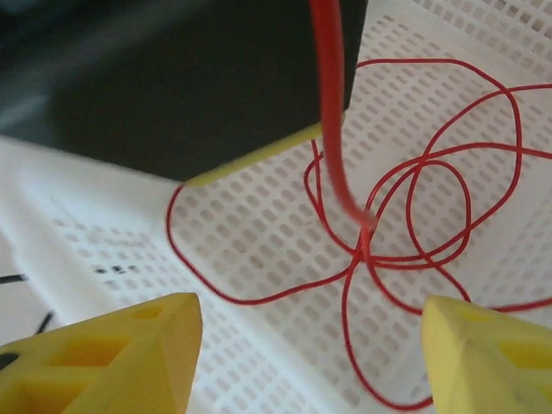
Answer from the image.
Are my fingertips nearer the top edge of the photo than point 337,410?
yes
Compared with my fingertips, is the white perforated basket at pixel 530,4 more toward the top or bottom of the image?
top
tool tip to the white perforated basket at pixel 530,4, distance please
around 29.4 cm
